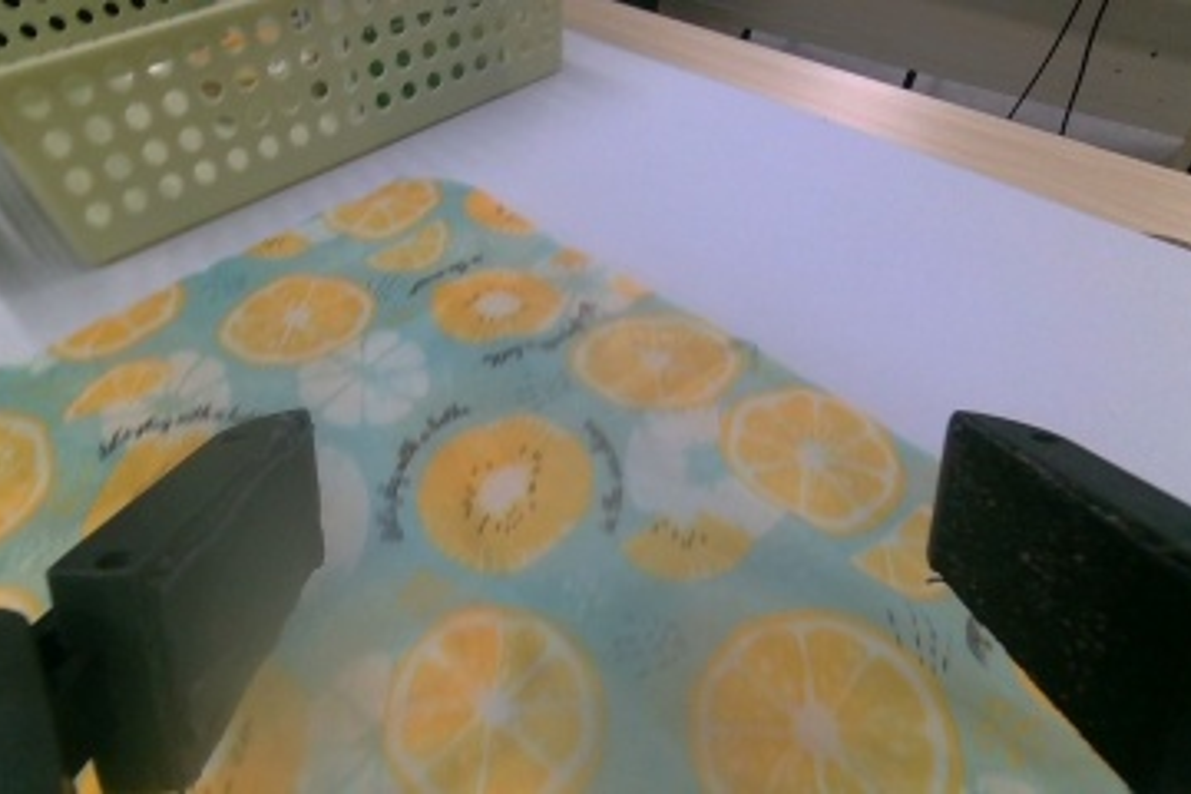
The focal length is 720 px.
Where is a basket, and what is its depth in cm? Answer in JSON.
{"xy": [167, 120], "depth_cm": 28.2}
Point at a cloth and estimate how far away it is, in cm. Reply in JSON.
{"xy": [626, 603], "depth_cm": 17.2}
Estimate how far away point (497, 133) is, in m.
0.359
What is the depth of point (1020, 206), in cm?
29.0
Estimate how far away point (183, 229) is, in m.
0.311
